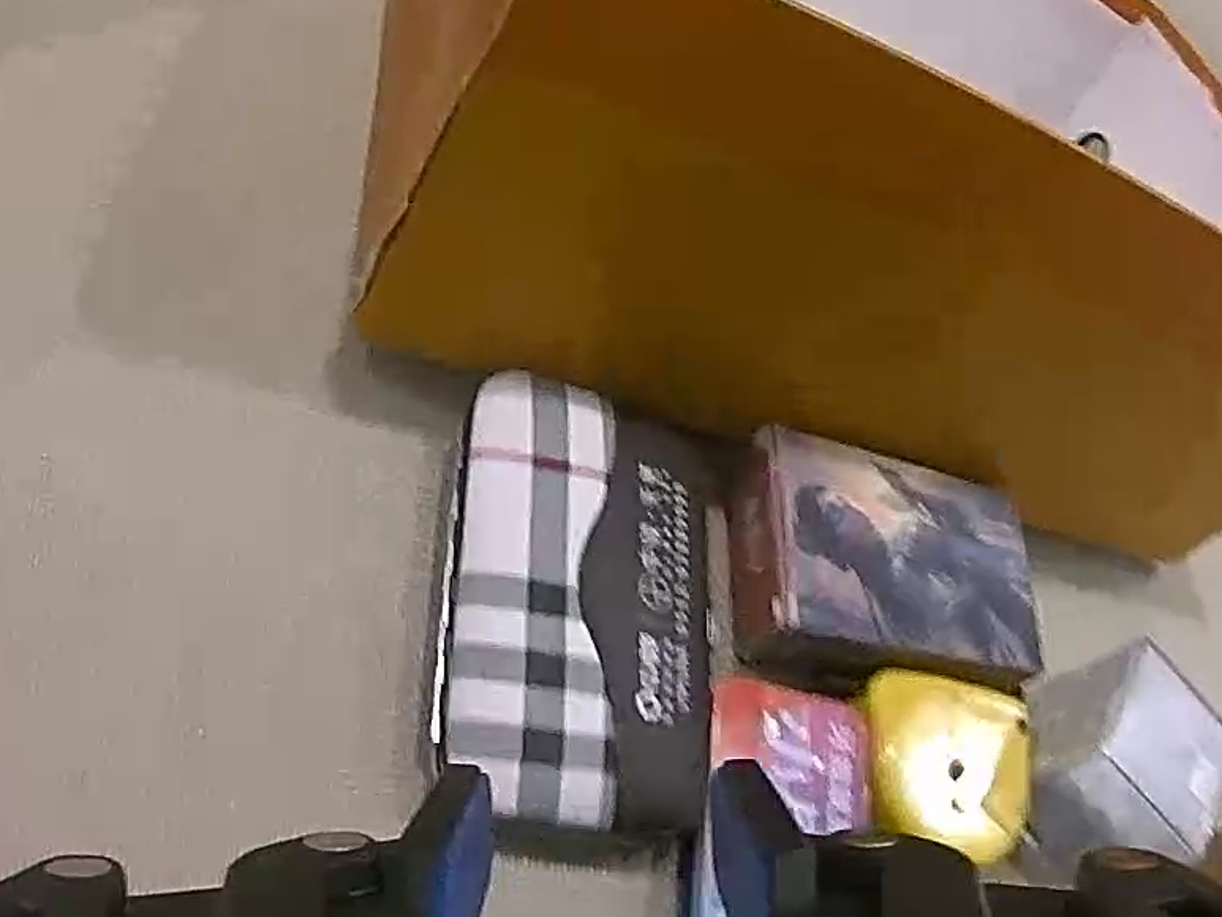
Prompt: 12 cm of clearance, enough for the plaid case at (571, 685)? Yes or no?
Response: Yes.

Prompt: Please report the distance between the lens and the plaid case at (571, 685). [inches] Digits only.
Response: 9.3

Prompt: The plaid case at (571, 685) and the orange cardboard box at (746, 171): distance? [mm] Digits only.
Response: 109

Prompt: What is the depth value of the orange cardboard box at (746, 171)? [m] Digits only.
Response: 0.233

